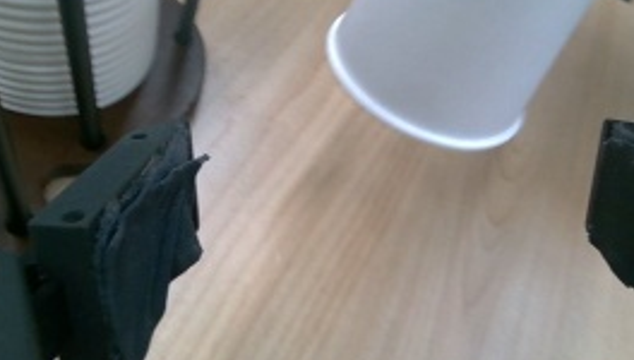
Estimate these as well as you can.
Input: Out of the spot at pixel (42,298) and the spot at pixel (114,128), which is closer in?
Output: spot at pixel (42,298)
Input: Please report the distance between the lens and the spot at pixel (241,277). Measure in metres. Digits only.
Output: 0.20
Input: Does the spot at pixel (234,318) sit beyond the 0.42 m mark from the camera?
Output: No
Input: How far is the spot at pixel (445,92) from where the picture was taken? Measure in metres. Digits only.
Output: 0.15
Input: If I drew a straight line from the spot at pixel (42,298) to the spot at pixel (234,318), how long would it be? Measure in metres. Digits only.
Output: 0.13
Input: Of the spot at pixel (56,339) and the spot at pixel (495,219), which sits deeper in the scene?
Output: spot at pixel (495,219)
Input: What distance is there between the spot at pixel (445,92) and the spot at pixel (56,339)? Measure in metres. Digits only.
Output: 0.12
